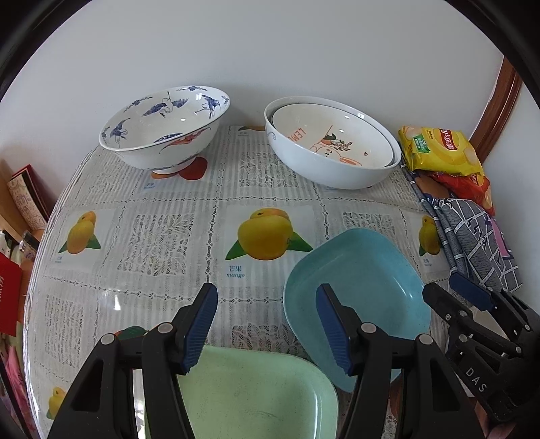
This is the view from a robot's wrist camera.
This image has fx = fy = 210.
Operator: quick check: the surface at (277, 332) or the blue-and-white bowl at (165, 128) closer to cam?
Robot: The surface at (277, 332)
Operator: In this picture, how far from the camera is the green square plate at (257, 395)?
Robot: 129 millimeters
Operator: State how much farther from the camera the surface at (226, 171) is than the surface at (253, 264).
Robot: 68 millimeters
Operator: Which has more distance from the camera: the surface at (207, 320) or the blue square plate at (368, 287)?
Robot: The blue square plate at (368, 287)
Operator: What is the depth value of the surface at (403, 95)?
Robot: 285 millimeters
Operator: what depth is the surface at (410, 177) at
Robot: 306 millimeters
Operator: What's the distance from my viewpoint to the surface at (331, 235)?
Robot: 225 millimeters
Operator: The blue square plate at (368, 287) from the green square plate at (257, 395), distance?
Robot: 147 millimeters
